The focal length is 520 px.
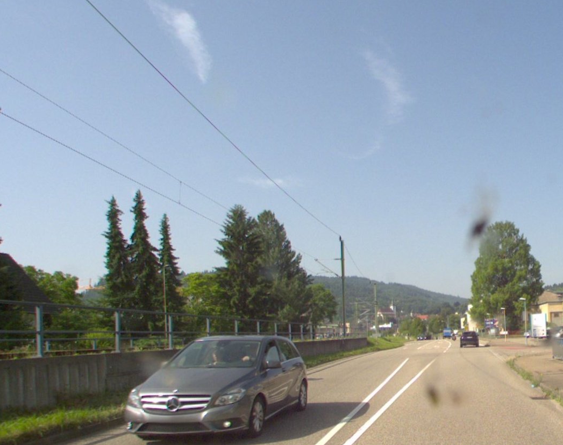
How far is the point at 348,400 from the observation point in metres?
12.0

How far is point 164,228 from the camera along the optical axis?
177 feet

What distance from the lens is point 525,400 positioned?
10378 mm

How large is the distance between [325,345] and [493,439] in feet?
89.4

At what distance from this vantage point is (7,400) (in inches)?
396

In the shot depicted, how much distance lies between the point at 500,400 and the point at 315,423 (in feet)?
14.8

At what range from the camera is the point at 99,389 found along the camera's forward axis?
479 inches

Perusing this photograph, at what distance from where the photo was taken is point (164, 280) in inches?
2075

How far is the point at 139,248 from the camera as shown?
53.9 m

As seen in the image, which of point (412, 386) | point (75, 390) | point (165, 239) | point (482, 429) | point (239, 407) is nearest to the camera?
point (482, 429)

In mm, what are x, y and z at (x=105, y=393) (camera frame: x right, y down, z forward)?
(-3576, 3658, 12363)

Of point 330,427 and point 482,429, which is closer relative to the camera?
point 482,429

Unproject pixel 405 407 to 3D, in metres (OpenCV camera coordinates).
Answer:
(2.52, 3.75, 10.35)

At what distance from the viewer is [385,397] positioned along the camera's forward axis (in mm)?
12014

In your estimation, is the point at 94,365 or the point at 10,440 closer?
the point at 10,440

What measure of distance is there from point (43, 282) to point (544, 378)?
6496 centimetres

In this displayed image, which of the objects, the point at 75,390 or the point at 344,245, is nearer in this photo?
the point at 75,390

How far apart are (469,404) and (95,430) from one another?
6810mm

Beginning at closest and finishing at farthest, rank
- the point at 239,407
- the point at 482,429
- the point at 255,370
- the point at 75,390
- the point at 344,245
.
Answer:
the point at 482,429
the point at 239,407
the point at 255,370
the point at 75,390
the point at 344,245

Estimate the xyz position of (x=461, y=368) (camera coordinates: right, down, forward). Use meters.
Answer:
(7.69, 6.10, 21.23)

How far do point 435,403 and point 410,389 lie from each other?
3.07m

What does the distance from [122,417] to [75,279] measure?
68.3m

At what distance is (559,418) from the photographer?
26.0 ft
